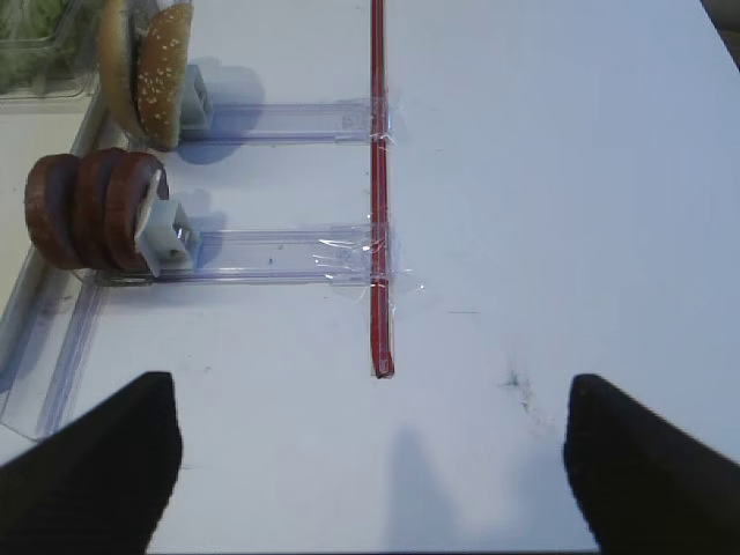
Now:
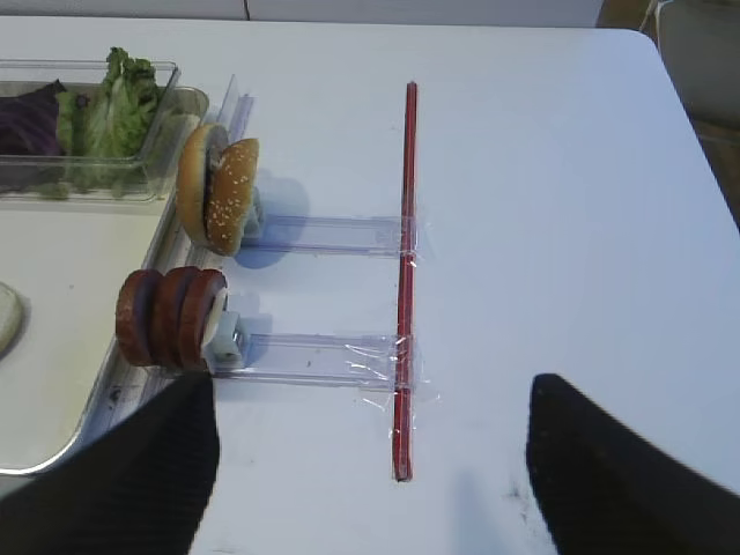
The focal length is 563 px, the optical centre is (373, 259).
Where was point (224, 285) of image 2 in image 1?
[159, 169]
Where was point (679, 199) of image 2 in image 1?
[683, 62]
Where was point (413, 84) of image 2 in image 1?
out of view
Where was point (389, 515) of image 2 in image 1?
[369, 414]
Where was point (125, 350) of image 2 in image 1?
[42, 247]
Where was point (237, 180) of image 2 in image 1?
[166, 45]
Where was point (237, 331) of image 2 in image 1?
[182, 225]
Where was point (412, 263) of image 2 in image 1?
[385, 147]
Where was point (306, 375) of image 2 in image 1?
[268, 273]
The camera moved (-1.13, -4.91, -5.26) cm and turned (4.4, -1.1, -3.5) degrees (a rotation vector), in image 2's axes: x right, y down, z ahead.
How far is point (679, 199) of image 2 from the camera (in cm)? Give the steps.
In image 1: (683, 62)
Lens distortion: small
Without the rotation = (683, 62) rotated by (-4.4, 1.1, 3.5) degrees = (700, 127)
Disparity in y = 127 - 199 = -72 px
Pixels from centre = 127 - 259 = -132 px
Depth = (focal length * move down - pixels from centre * move ahead) / disparity = (563 * (-4.91) - (-132) * (-5.26)) / (-72) = (-2764.33 - 694.32) / (-72) = -3458.65 / (-72) = 48.0 cm
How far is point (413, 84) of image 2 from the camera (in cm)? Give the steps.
In image 1: out of view, so can't triangulate
Estimated depth ~ 59.0 cm
